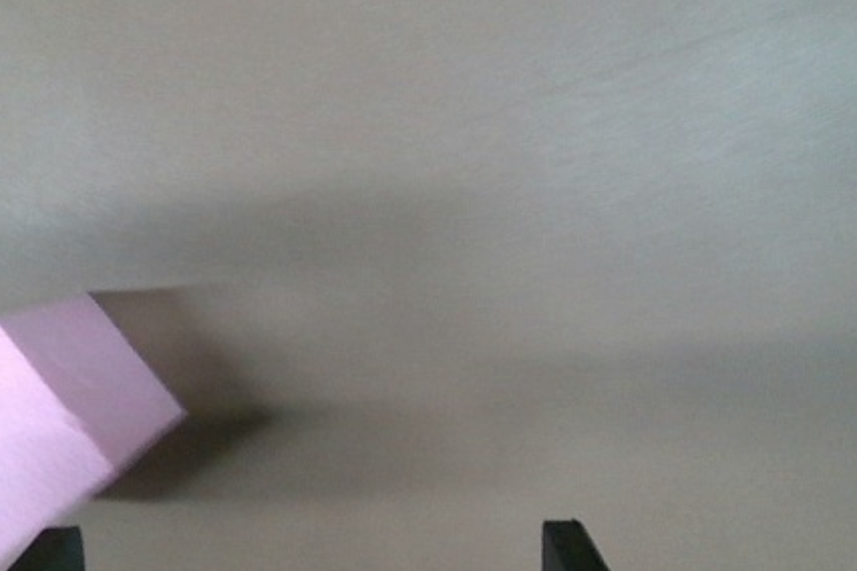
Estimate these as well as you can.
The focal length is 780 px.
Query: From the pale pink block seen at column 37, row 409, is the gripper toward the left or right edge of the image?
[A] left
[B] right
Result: B
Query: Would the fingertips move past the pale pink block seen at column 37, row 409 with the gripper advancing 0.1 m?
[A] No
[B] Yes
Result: B
